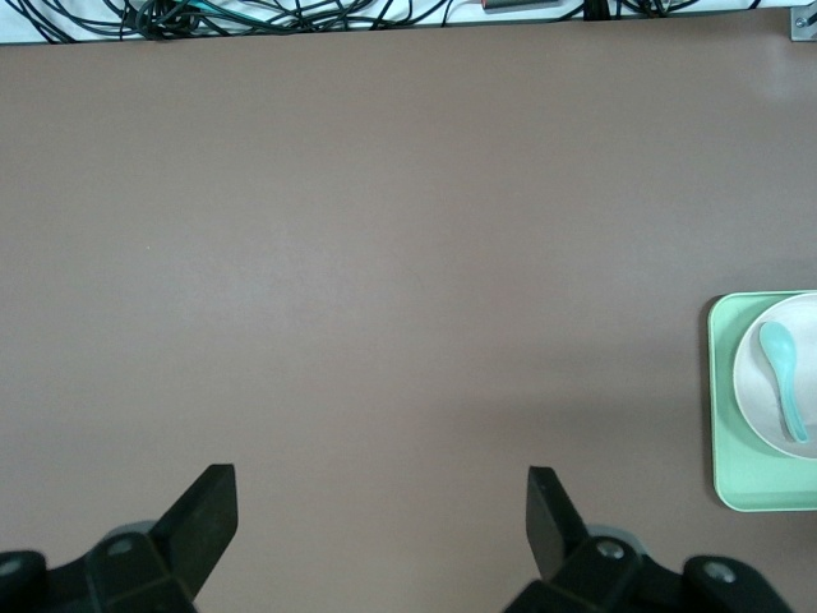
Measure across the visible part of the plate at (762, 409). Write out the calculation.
Actual span ~ 16.9 cm
Edge pixels: (775, 305), (775, 448)
Apparent span = 448 - 305 = 143 px
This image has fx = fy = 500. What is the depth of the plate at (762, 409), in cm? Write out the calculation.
Distance = focal length * actual span / apparent span = 500 * 16.9 / 143 = 59.1 cm
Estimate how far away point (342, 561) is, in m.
0.61
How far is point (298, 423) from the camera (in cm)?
61.5
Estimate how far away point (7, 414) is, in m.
0.62
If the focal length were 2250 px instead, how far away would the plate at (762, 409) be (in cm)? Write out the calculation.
Distance = focal length * actual span / apparent span = 2250 * 16.9 / 143 = 265.9 cm
